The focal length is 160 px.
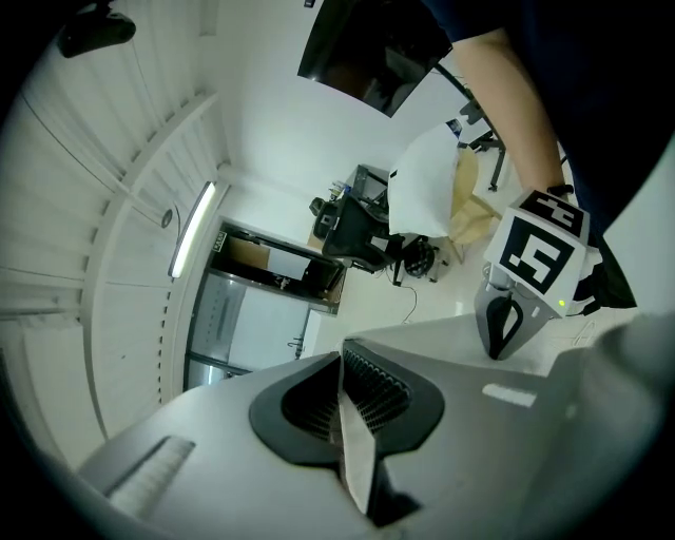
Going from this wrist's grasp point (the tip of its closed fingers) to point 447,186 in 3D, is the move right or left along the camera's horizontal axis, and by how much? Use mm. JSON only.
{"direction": "right", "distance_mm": 439}

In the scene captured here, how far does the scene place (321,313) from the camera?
260.6 centimetres

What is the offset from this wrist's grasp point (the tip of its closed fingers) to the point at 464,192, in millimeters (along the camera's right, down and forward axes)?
(524, -365, 436)

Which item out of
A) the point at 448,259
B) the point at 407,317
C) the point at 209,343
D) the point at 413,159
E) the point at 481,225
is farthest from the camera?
the point at 209,343

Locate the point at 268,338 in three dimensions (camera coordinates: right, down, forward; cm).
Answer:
(-132.5, 134.7, 263.3)

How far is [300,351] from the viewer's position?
2755 mm

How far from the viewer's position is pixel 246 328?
2.521m

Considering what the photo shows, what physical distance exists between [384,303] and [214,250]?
2737 millimetres

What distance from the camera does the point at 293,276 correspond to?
3.008 m

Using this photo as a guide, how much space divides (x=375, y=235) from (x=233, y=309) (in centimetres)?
272.2

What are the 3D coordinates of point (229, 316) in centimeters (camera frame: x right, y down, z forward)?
(-199.0, 93.3, 244.2)

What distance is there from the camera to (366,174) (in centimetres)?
181.5

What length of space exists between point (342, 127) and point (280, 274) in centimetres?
253.8

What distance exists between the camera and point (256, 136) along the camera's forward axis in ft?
5.127

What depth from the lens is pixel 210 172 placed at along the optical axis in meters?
1.872

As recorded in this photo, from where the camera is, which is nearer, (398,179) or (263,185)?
(398,179)

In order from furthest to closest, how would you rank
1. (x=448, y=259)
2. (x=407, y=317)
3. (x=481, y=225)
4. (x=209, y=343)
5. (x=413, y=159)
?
(x=209, y=343) → (x=407, y=317) → (x=448, y=259) → (x=481, y=225) → (x=413, y=159)

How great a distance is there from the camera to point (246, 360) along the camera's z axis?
2426 mm

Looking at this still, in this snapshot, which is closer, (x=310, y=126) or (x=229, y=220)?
(x=310, y=126)

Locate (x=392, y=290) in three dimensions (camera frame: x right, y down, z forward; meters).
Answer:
(0.633, 0.309, 1.856)

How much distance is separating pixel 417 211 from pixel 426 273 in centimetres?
86.2

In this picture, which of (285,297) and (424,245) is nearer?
(424,245)

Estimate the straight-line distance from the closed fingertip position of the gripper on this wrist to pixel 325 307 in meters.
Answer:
3.140

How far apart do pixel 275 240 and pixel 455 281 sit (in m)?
2.871

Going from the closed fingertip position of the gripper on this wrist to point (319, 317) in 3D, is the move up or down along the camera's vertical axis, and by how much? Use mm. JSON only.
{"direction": "down", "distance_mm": 754}

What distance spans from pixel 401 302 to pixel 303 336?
2.051 metres

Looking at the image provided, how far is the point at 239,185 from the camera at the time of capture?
2.366 metres
